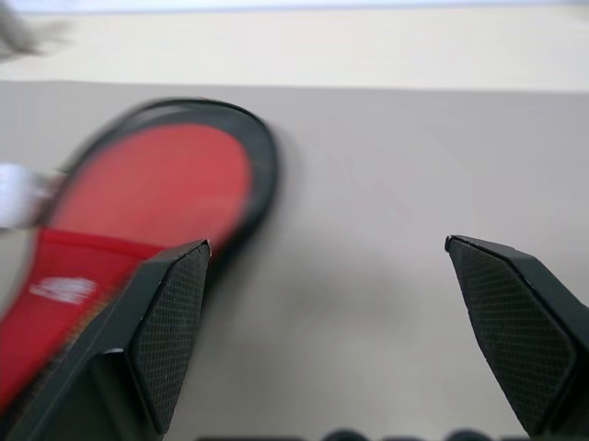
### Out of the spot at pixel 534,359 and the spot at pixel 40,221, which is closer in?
The spot at pixel 534,359 is in front.

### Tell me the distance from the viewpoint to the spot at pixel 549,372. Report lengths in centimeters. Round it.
It's about 6 cm away.

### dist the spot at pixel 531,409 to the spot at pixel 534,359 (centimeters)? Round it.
Close to 1 cm.

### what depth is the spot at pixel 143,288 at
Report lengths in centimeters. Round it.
Roughly 7 cm.

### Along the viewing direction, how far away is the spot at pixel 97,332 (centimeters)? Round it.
6 cm from the camera.

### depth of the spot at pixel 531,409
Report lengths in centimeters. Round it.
It's about 7 cm away.

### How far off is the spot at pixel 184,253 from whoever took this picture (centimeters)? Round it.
Its depth is about 9 cm.

